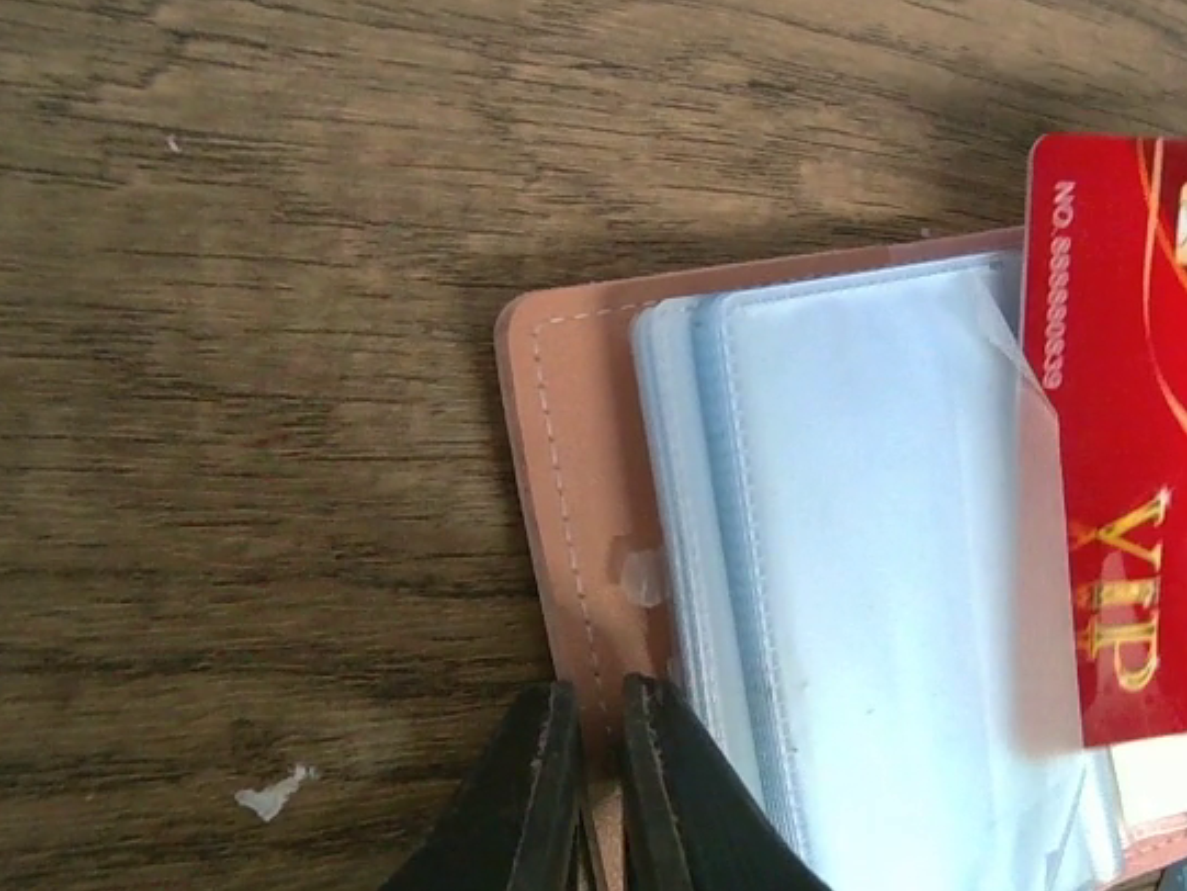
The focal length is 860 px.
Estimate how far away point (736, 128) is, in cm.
11.5
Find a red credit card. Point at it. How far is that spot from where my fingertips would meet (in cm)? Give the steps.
Where the fingertips would meet: at (600, 733), depth ≈ 9.5 cm
Red credit card: at (1152, 334), depth ≈ 11.5 cm
Ahead = object depth − fingertip depth = 11.5 − 9.5 = 2.0 cm
Right of the fingertips ≈ 7.5 cm
Down from the fingertips ≈ -4.6 cm
Distance = √(ahead² + right² + down²) = √(2.0² + 7.5² + (-4.6)²) = 9.0 cm
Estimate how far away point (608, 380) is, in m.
0.098
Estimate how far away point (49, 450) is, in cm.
7.8
